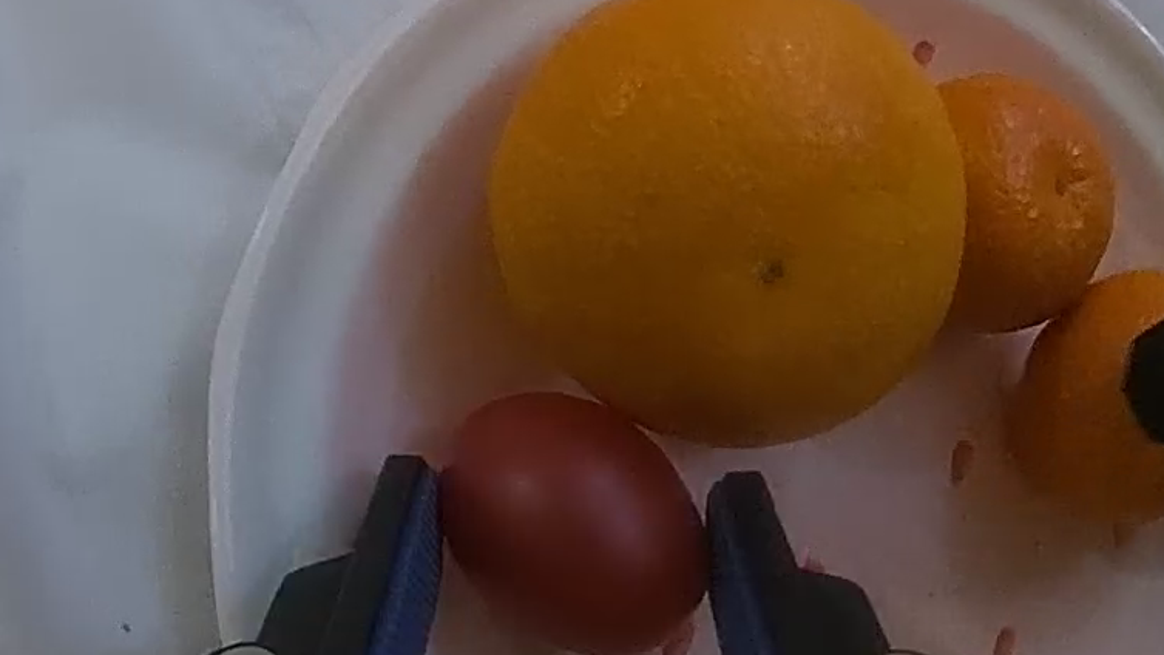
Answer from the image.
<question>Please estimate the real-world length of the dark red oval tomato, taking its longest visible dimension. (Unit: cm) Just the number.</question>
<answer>3.9</answer>
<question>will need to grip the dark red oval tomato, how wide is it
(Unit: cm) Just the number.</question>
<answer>2.8</answer>
